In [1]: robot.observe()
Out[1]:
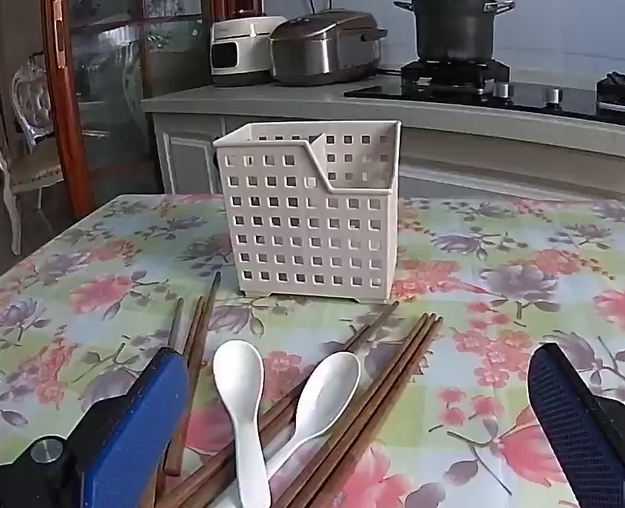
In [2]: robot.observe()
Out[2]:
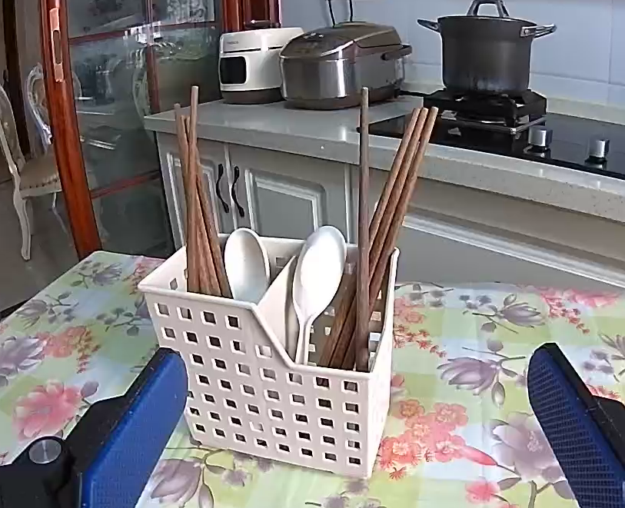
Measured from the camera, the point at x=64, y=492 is 2.6 inches away.
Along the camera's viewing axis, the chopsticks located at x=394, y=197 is 11.9 inches out.
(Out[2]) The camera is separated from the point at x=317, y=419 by 11.5 inches.
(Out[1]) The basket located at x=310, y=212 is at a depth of 15.5 inches.
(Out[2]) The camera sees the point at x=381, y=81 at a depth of 46.5 inches.
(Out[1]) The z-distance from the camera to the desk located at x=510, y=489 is 9.1 inches.
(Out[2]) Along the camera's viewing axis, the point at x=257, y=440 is 12.8 inches out.
